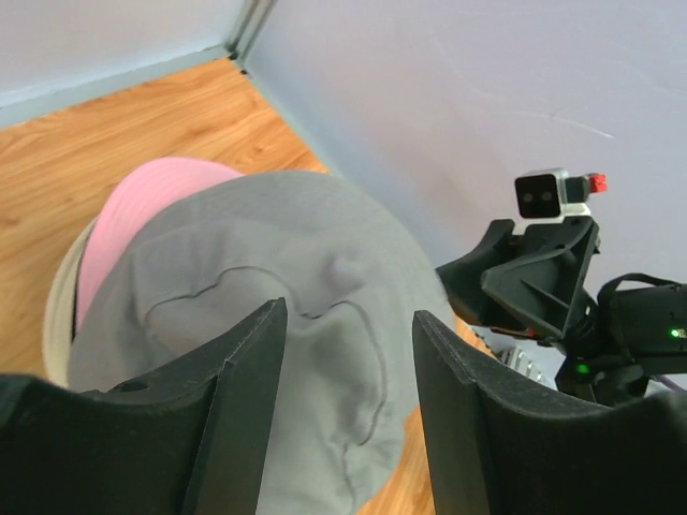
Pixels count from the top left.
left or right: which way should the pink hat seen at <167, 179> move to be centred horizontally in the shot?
Right
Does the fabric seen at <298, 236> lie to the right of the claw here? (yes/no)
No
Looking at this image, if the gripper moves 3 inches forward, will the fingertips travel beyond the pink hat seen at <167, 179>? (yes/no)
No
